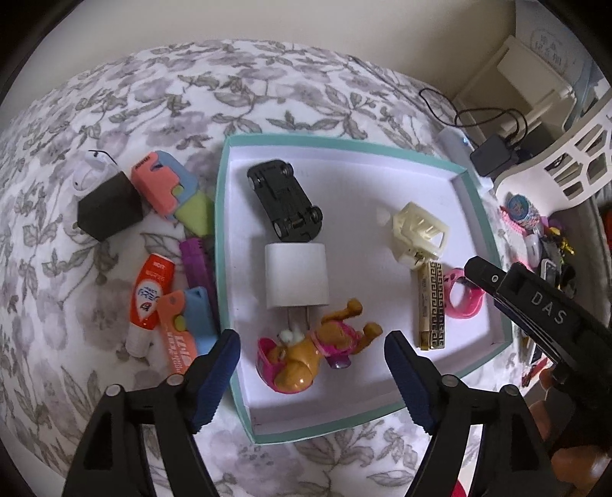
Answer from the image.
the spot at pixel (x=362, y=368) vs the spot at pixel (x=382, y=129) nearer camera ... the spot at pixel (x=362, y=368)
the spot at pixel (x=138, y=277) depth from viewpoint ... 132 millimeters
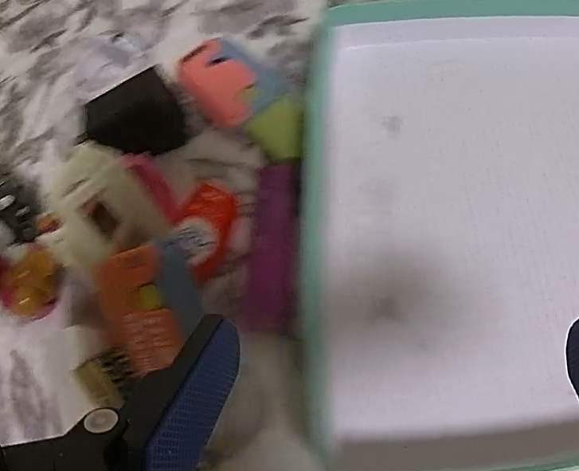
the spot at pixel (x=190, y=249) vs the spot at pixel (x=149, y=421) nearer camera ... the spot at pixel (x=149, y=421)
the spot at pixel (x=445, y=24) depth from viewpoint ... 238 millimeters
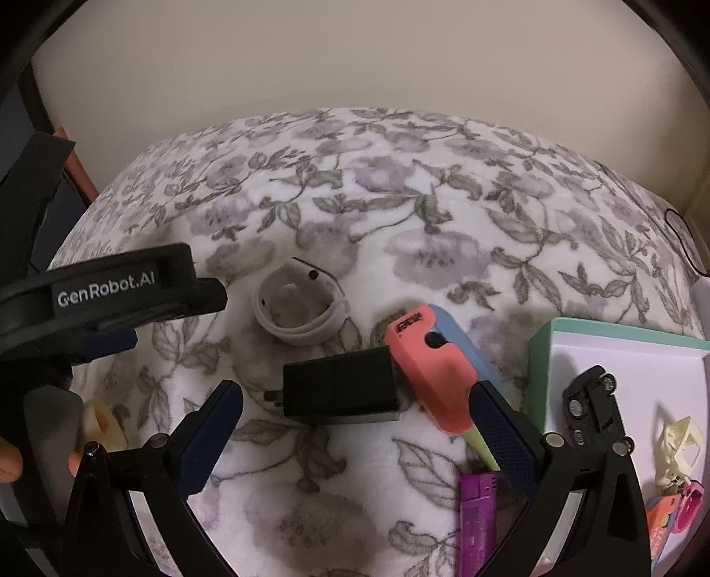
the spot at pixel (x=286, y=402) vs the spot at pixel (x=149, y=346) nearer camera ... the spot at pixel (x=286, y=402)
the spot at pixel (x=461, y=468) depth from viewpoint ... 116 millimeters
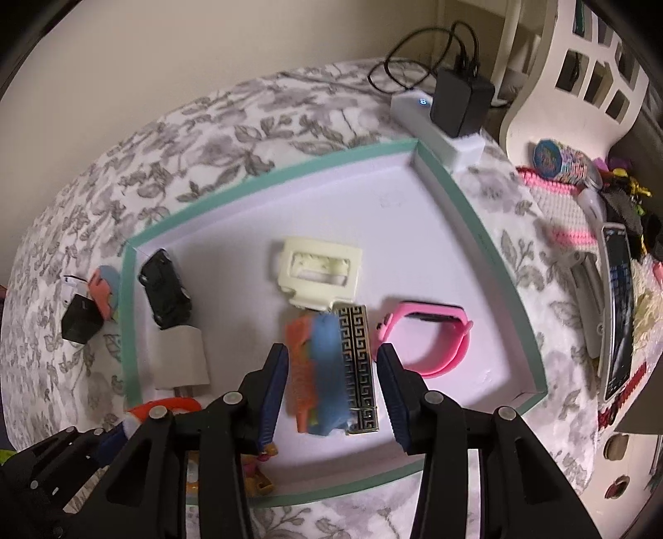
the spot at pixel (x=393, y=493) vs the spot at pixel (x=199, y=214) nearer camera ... the spot at pixel (x=393, y=493)
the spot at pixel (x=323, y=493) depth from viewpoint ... 113 millimeters
